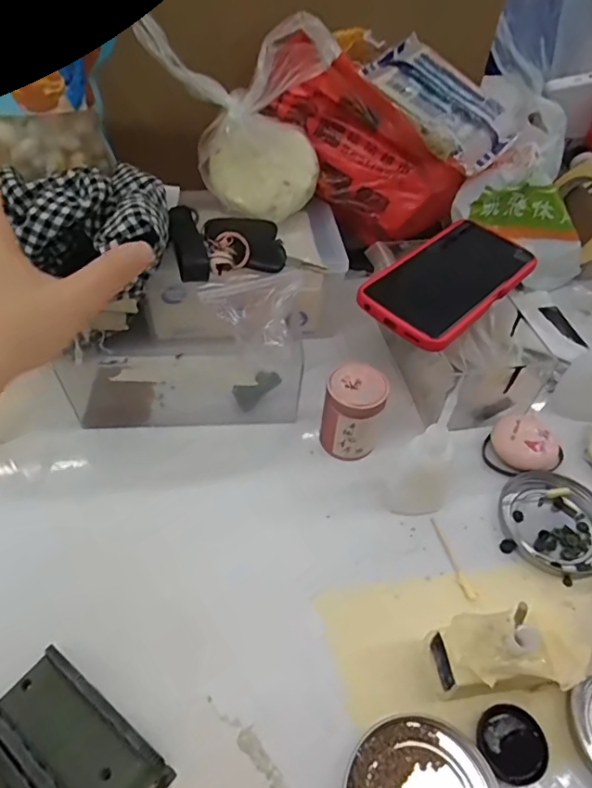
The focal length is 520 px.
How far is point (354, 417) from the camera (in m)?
0.373
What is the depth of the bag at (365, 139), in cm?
47.6
